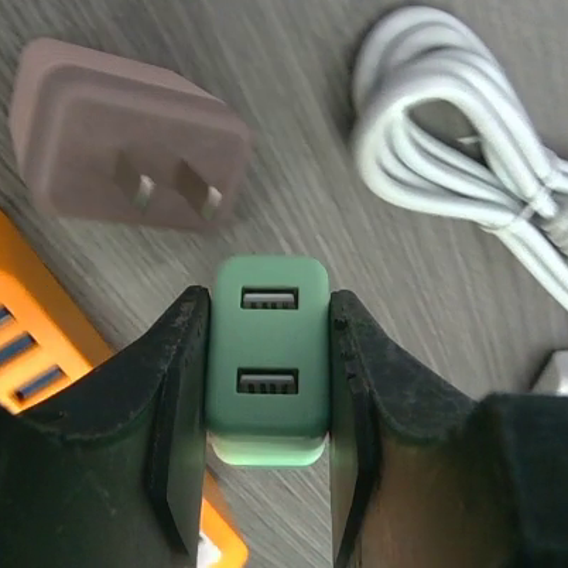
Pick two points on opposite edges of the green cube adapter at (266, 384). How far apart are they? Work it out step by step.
Actual size ~ 4.3 cm
Edge pixels: (266, 465), (268, 256)
Size in pixels = sqrt((268 - 266)**2 + (465 - 256)**2) = 209 px
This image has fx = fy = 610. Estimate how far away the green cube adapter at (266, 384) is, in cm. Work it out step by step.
Distance from the camera = focal length * actual size / size in pixels = 610 * 4.3 / 209 = 12.6 cm
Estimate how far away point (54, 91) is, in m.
0.107
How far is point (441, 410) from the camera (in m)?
0.075
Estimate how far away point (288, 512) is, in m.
0.271
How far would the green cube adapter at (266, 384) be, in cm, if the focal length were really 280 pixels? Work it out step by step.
Distance from the camera = focal length * actual size / size in pixels = 280 * 4.3 / 209 = 5.8 cm
